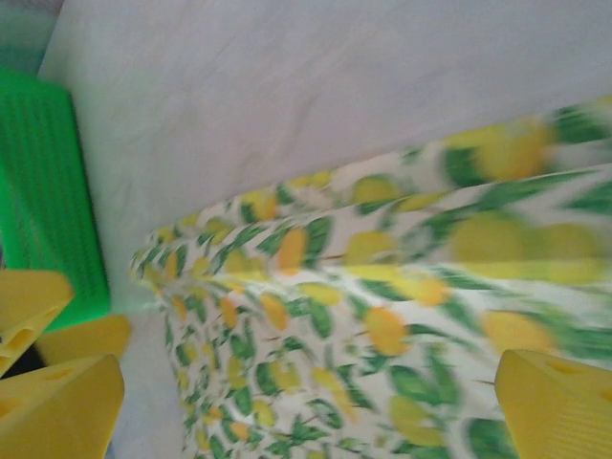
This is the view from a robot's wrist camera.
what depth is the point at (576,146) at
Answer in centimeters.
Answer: 11 centimeters.
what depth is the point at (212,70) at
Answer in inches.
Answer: 10 inches.
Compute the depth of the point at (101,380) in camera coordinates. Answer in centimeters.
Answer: 9 centimeters.
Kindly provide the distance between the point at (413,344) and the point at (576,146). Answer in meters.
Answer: 0.09 meters.
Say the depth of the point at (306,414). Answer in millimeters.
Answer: 208 millimeters.
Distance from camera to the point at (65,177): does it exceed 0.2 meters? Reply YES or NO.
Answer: YES.
